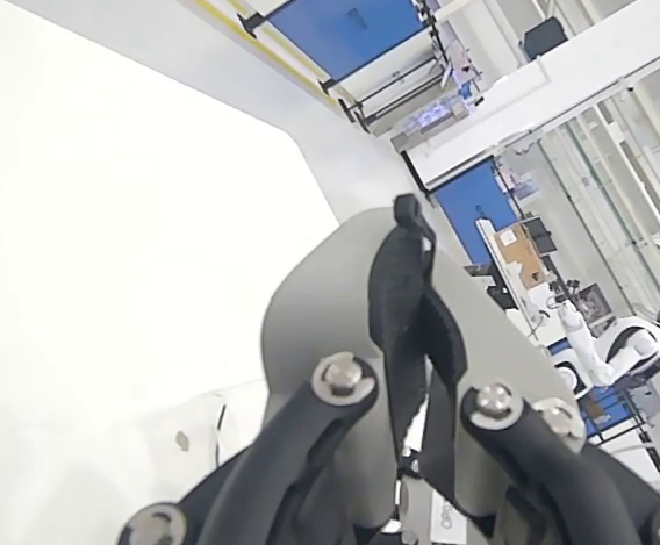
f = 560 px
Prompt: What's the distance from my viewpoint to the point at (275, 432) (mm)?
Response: 85mm

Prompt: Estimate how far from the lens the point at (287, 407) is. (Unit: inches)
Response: 3.5in

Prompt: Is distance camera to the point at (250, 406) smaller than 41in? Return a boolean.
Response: True

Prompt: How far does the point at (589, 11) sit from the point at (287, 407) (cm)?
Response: 631.1cm

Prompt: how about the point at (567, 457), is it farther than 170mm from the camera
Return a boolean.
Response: False

